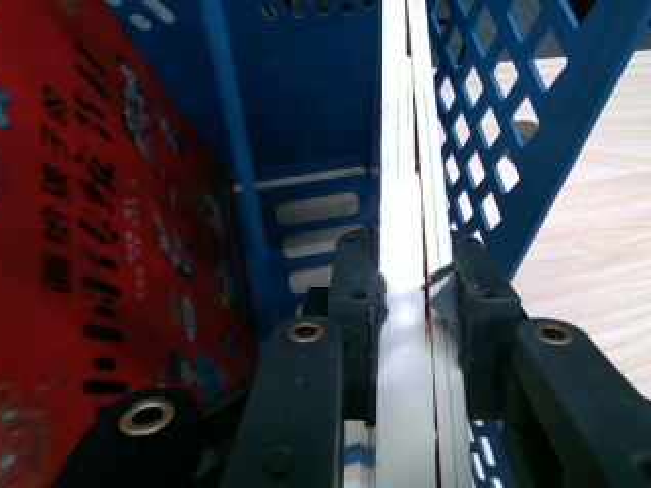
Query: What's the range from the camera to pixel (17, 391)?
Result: approx. 8.6 cm
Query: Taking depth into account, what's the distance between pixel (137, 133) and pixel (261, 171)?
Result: approx. 14.1 cm
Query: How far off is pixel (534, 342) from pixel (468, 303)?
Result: approx. 1.4 cm
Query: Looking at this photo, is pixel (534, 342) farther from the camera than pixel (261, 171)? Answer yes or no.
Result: no
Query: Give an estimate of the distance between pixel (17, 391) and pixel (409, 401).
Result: approx. 7.2 cm
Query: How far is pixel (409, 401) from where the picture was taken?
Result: approx. 7.8 cm
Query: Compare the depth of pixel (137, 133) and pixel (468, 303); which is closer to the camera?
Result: pixel (468, 303)
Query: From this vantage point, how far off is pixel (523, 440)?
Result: approx. 6.8 cm
